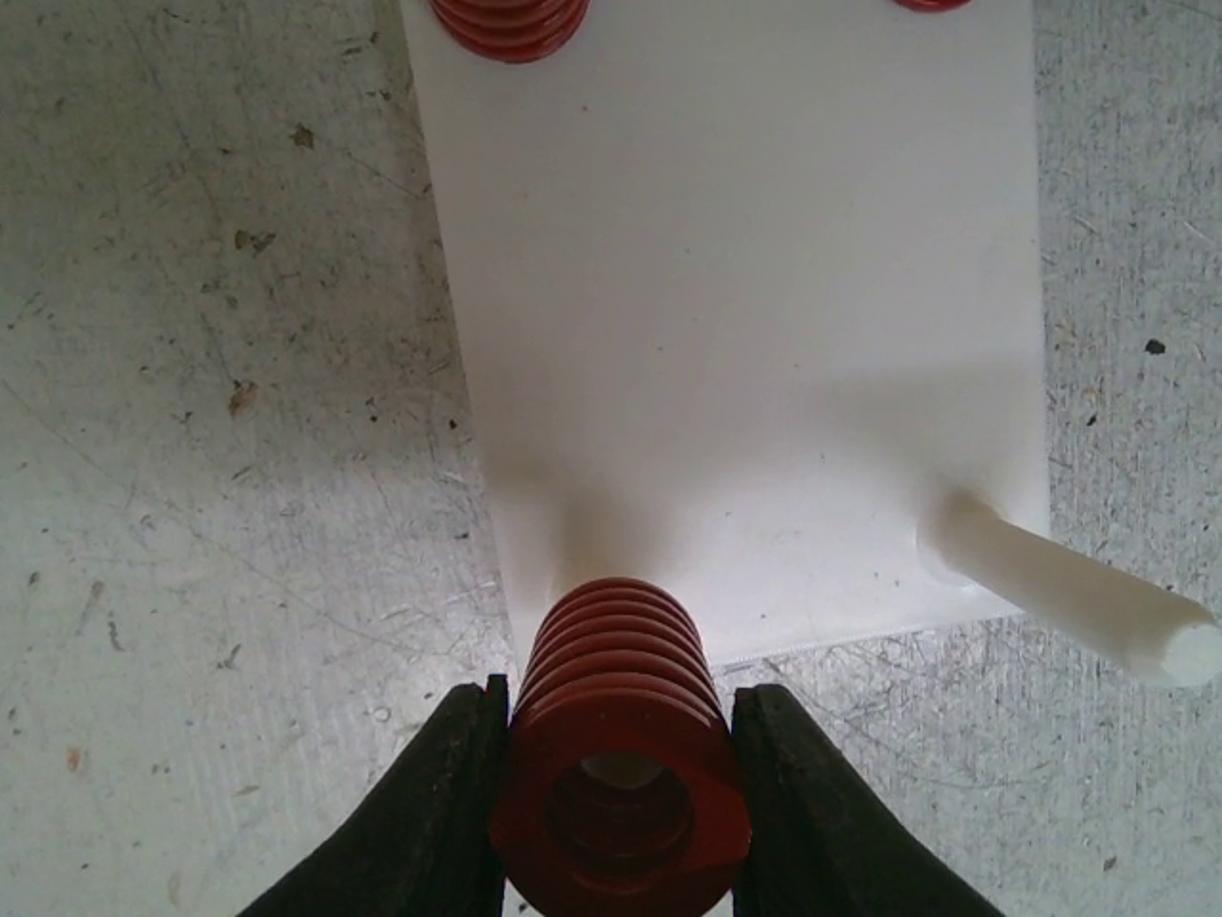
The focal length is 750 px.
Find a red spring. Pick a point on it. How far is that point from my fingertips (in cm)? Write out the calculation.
Where the fingertips would meet: at (628, 729), depth ≈ 9.5 cm
Red spring: at (621, 810), depth ≈ 9.5 cm
Ahead = object depth - fingertip depth = 9.5 - 9.5 = 0.0 cm
Right of the fingertips ≈ -0.1 cm
Down from the fingertips ≈ 1.1 cm
Total distance = √(ahead² + right² + down²) = √(0.0² + (-0.1)² + 1.1²) = 1.1 cm
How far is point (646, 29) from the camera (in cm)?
15.0
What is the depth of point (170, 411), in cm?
15.6
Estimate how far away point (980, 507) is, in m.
0.174
